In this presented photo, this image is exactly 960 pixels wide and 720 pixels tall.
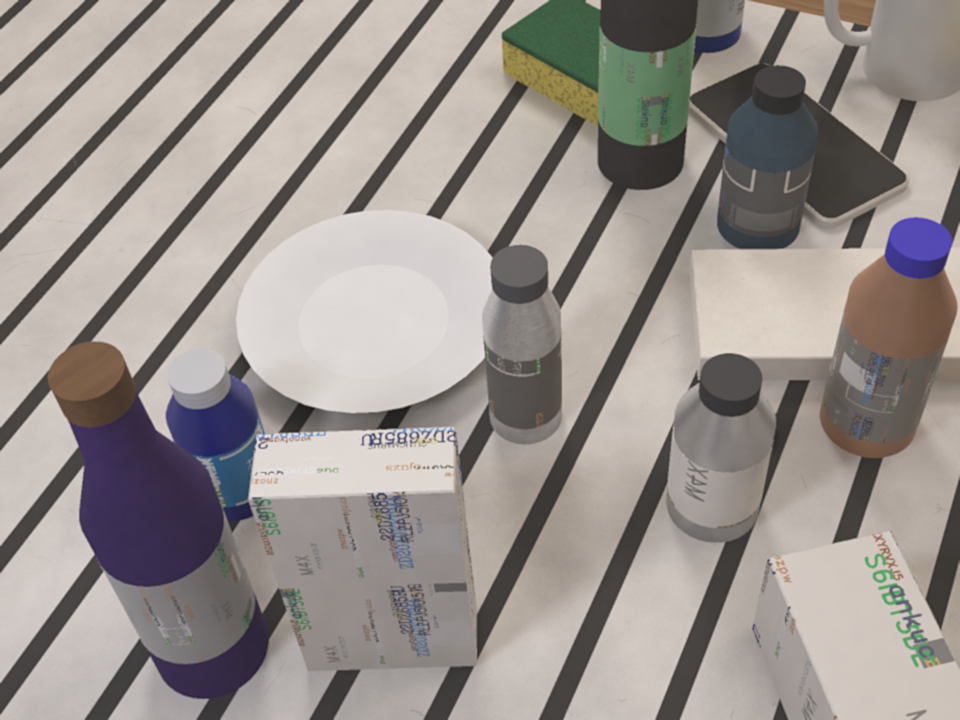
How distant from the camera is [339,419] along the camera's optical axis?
0.78 metres

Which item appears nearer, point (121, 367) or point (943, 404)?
point (121, 367)

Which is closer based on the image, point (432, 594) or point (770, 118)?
point (432, 594)

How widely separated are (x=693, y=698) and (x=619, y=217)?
34.4 cm

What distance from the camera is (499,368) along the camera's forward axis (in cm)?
71.1

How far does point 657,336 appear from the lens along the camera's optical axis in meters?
0.81

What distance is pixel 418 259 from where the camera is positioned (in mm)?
848

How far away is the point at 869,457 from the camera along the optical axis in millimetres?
740

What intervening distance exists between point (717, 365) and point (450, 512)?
16.7 centimetres

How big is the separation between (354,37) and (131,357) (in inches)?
13.37

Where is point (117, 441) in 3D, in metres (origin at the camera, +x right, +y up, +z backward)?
(-0.145, -0.033, -0.523)

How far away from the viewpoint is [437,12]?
102.9 cm

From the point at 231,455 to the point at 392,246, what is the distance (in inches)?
8.59

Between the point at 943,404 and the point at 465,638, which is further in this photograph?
the point at 943,404

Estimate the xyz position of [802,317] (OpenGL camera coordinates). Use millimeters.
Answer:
(193, 25, -780)

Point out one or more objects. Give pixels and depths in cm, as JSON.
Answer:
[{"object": "plate", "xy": [367, 311], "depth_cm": 82.6}]

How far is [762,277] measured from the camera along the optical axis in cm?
80.2

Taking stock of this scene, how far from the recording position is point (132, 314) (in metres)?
0.84
